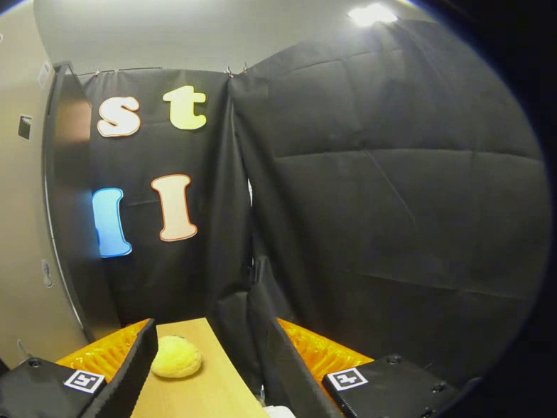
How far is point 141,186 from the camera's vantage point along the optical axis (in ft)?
2.56

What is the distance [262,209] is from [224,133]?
0.46 m

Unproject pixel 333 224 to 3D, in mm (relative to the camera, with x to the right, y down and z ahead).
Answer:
(165, 47, 658)

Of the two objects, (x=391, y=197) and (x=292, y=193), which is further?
(x=292, y=193)

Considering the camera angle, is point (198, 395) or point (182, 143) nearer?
point (198, 395)

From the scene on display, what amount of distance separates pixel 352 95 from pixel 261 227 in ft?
2.21

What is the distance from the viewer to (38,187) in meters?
0.18

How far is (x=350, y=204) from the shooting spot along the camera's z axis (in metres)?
0.62

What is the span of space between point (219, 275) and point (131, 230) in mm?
452

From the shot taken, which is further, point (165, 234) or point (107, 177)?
point (165, 234)

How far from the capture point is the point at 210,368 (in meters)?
0.51

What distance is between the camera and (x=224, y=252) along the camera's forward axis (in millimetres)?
966

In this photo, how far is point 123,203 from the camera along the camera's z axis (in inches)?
28.82

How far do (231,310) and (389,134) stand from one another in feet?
3.29

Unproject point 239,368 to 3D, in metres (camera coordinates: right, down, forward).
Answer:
(-0.127, 0.907, 0.876)

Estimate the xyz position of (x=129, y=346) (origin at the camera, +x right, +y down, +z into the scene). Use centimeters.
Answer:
(-7.0, 8.0, 7.6)

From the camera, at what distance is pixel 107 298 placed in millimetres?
455

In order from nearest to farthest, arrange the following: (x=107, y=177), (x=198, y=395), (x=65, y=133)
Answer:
(x=65, y=133) → (x=198, y=395) → (x=107, y=177)

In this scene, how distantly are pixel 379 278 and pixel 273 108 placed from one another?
74.9 centimetres

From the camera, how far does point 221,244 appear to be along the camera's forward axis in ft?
3.18

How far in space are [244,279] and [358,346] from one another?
1.973 ft

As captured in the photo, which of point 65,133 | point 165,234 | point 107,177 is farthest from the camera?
point 165,234

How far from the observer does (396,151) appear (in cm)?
52.8
